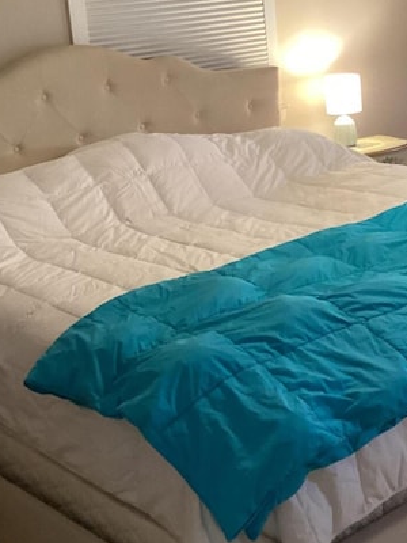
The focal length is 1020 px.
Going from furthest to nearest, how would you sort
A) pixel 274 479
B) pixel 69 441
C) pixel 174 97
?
1. pixel 174 97
2. pixel 69 441
3. pixel 274 479

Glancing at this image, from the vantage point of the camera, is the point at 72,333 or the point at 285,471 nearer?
the point at 285,471

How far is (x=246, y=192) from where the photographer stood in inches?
140

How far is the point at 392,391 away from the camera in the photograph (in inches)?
76.1

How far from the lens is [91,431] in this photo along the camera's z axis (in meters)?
2.18

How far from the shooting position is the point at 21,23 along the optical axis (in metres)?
3.61

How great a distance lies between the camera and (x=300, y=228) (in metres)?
3.03

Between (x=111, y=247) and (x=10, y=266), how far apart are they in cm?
31

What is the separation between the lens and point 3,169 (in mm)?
3516

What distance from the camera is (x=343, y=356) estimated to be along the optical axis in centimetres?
200

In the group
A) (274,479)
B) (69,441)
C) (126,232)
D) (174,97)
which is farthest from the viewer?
(174,97)

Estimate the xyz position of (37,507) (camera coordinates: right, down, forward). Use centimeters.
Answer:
(-38, 53, 239)

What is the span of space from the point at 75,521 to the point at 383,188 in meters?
1.62

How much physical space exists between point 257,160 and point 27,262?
3.64 ft

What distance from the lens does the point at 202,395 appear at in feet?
6.28

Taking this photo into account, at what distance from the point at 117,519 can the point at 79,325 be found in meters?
0.43

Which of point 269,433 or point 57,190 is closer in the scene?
point 269,433

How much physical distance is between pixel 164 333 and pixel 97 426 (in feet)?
0.78

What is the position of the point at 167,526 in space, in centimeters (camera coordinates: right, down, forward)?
(-7, 49, 201)

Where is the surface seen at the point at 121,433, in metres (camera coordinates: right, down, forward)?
(-0.16, 0.32, 2.09)

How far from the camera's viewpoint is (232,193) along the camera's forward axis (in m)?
3.51

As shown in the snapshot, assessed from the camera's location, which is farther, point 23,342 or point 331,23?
point 331,23

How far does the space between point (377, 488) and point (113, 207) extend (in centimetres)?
158
